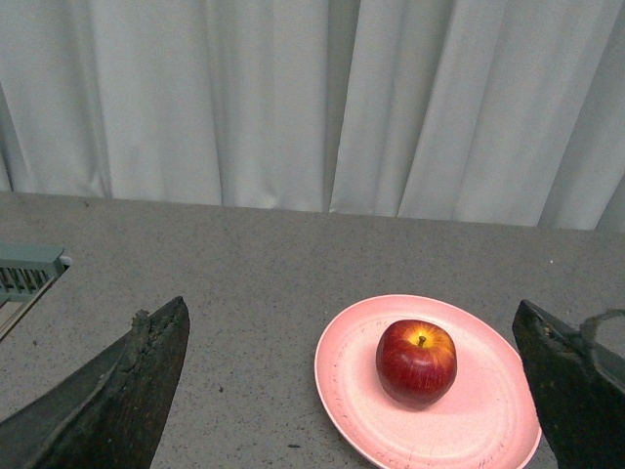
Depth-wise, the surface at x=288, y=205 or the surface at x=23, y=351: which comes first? the surface at x=23, y=351
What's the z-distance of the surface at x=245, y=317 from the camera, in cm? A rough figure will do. ~49 cm
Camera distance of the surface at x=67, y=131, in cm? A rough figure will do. ~68 cm
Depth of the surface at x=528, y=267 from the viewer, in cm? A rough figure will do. ~62 cm
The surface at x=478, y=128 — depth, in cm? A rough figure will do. ~64 cm
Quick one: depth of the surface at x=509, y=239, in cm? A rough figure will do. ~69 cm
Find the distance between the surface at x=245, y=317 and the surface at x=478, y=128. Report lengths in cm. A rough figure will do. ~48 cm
